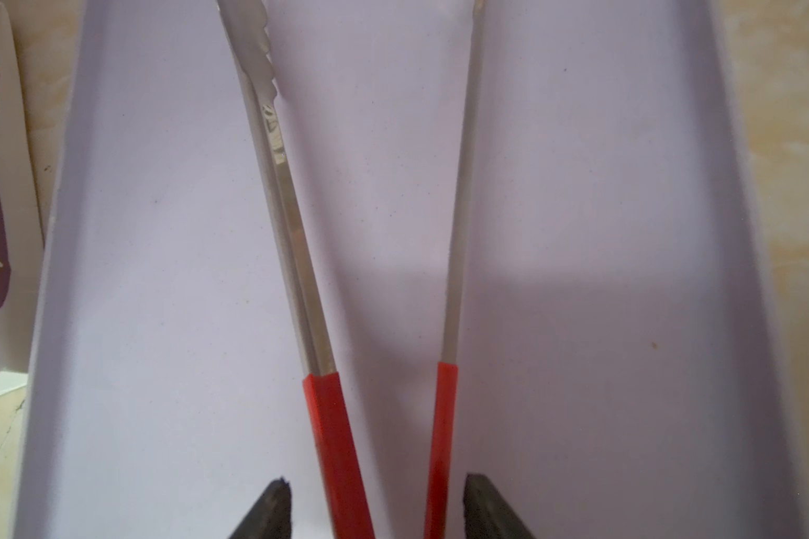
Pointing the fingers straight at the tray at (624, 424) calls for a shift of 7.9 cm right and 0.6 cm up.
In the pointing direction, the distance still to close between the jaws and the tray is 2.1 cm.
